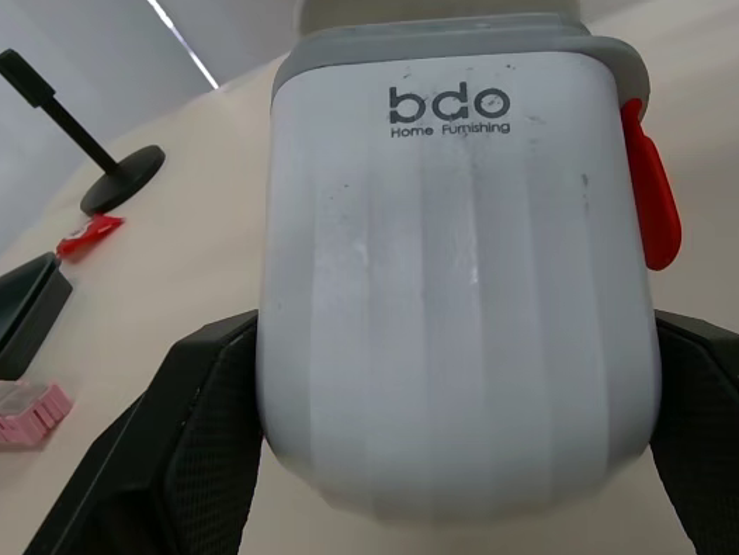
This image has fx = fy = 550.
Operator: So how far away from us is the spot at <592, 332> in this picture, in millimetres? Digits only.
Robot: 72
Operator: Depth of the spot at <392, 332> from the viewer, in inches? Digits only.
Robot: 2.9
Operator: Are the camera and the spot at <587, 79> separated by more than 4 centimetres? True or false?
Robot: True.
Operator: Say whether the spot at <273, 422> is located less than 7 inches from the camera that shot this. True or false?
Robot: True.
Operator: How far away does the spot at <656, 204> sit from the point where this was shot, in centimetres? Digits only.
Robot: 9.9
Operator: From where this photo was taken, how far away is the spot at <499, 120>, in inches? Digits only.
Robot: 3.3
